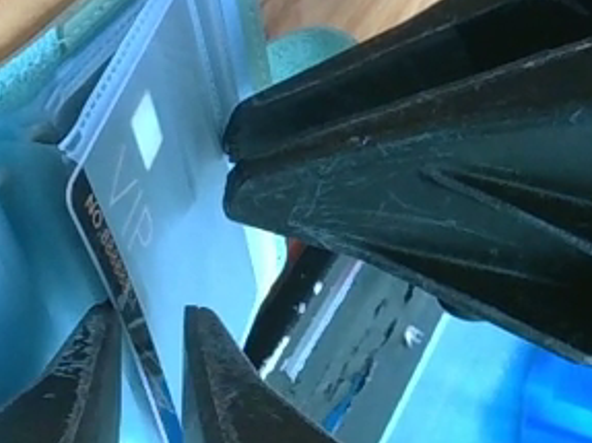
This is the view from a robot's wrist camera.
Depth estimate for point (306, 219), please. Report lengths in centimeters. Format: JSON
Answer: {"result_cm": 16.7}
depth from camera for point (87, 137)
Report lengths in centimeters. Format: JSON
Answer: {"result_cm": 13.1}
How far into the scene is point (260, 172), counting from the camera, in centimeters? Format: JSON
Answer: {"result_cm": 16.0}
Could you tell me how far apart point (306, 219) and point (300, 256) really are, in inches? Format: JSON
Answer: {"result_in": 4.5}
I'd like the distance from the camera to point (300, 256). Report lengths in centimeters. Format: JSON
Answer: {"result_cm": 28.0}
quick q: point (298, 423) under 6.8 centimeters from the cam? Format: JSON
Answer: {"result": false}
